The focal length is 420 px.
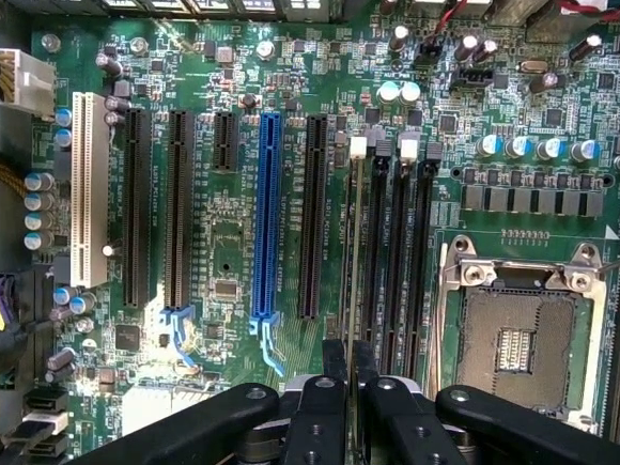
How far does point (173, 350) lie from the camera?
0.199m

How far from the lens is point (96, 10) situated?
184mm

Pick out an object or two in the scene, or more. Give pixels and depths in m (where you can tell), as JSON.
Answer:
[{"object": "ram", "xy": [353, 262]}, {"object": "blue socket", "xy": [268, 217], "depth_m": 0.185}, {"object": "processor socket", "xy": [516, 347], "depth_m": 0.188}]

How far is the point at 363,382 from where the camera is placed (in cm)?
12.0

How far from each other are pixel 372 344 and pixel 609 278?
0.360 feet

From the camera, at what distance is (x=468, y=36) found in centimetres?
17.0

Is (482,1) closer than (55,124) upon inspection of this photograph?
Yes

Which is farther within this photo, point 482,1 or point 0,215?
point 0,215

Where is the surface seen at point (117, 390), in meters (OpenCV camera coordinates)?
(-0.093, 0.077, 0.202)

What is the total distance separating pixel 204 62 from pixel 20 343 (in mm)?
135

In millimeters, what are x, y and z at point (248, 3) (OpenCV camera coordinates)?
(-26, -97, 178)

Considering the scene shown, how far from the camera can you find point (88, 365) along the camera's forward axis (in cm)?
20.2

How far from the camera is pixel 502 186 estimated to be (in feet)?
0.601

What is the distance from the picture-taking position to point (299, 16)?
0.590 feet

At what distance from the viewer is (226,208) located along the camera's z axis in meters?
0.192

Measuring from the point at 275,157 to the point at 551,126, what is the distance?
12.0 centimetres

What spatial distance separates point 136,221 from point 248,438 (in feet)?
0.396
